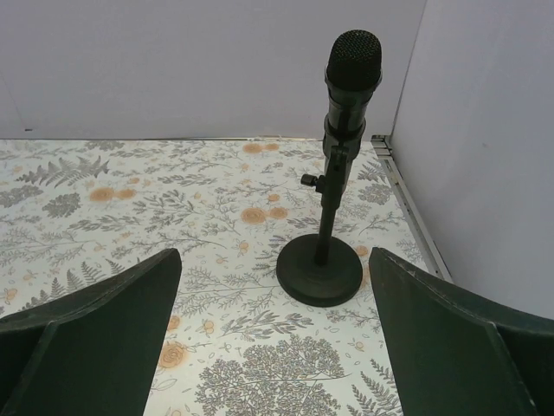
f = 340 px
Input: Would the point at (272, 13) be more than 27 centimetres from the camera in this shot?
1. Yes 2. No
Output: 1
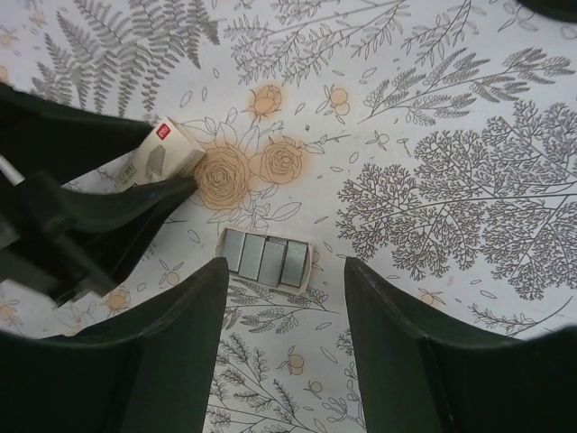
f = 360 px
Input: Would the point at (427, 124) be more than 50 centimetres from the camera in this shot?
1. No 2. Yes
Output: 1
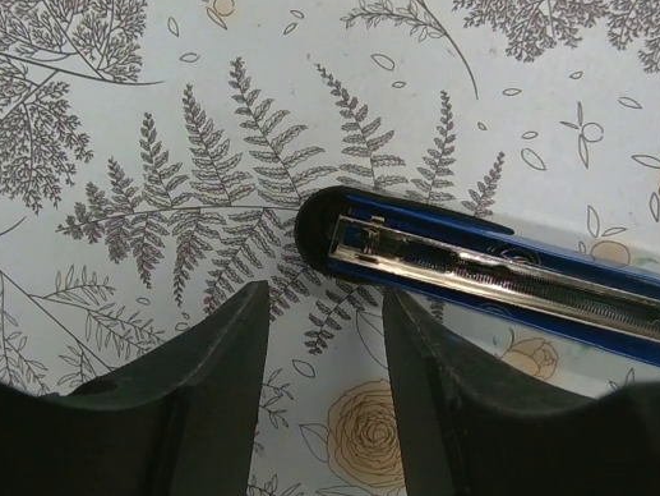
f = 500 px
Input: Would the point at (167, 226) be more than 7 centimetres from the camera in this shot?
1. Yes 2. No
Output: 1
